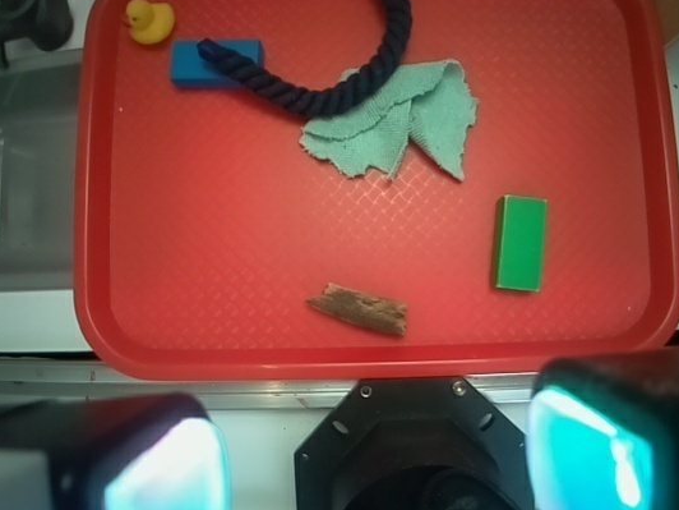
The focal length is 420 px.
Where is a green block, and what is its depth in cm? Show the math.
Position in the image: (520, 242)
Endpoints: (517, 290), (523, 197)
Size in pixels = √((523 - 517)² + (290 - 197)²) = 93 px
Actual size ≈ 6.2 cm
Distance from the camera = focal length × actual size / size in pixels = 420 × 6.2 / 93 = 28.0 cm
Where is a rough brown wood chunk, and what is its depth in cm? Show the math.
Position in the image: (361, 308)
Endpoints: (313, 297), (406, 322)
Size in pixels = √((406 - 313)² + (322 - 297)²) = 96 px
Actual size ≈ 6.3 cm
Distance from the camera = focal length × actual size / size in pixels = 420 × 6.3 / 96 = 27.6 cm
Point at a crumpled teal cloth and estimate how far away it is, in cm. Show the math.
Position in the image: (396, 118)
Endpoints: (331, 117), (475, 120)
Size in pixels = √((475 - 331)² + (120 - 117)²) = 144 px
Actual size ≈ 9.9 cm
Distance from the camera = focal length × actual size / size in pixels = 420 × 9.9 / 144 = 28.9 cm
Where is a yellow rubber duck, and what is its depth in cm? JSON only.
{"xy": [147, 19], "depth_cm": 27.1}
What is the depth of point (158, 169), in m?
0.283
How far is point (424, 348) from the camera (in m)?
0.278
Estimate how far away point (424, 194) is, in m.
0.288
